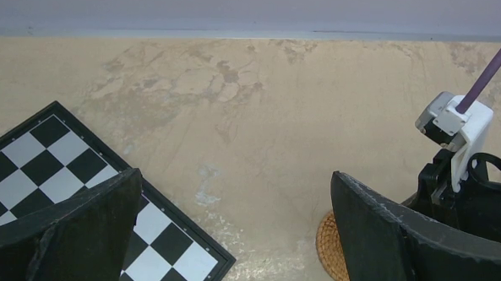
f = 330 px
If one arm comes in from the left edge of the photo and another from the right, which arm is nearer to the woven coaster at (328,240), right or left?
right

To hide the part of the chessboard at (50,159), which half of the photo should you cover, the left or right?
left

